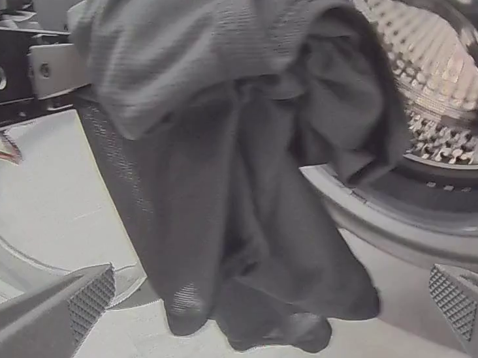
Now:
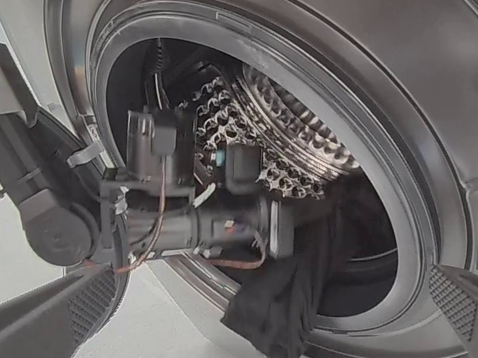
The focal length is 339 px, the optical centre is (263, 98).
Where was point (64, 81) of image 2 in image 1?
out of view
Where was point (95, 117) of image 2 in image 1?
hidden
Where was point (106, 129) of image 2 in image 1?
hidden
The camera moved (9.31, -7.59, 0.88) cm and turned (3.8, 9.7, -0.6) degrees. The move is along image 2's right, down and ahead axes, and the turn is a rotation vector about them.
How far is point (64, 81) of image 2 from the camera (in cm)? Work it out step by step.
Same point in image 1: out of view, so can't triangulate
Depth by eye ~ 33.4 cm
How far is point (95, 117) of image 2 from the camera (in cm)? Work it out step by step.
Same point in image 1: hidden, so can't triangulate
Depth by eye ~ 33.7 cm
